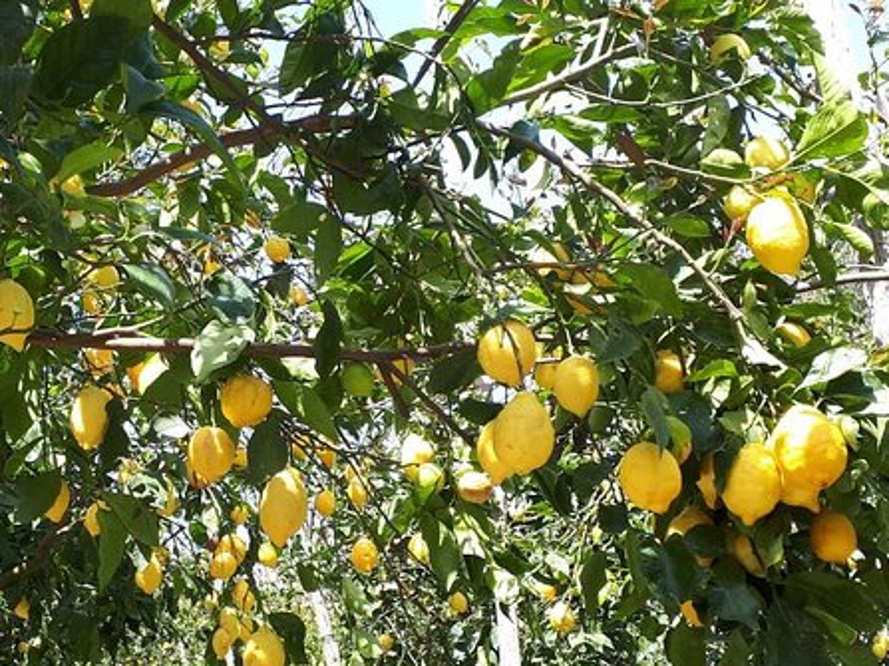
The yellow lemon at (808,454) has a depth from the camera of 6ft.
